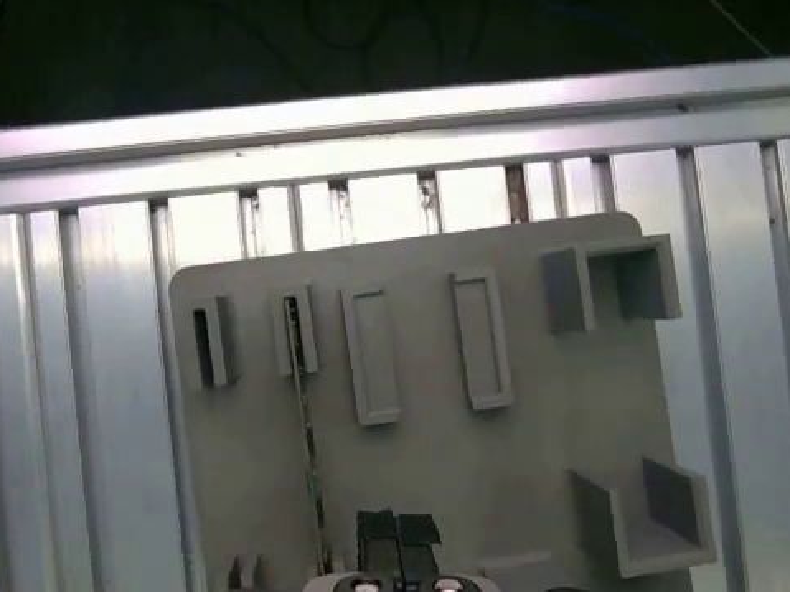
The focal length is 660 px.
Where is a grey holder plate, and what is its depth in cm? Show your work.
Pixel: (460, 409)
Edges: (195, 477), (666, 417)
Apparent span = sqrt((666 - 195)^2 + (477 - 417)^2) = 475 px
Actual span ≈ 20.5 cm
Depth = focal length * actual span / apparent span = 660 * 20.5 / 475 = 28.5 cm
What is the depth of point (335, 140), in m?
0.294
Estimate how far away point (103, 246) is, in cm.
28.7
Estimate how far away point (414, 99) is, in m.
0.292
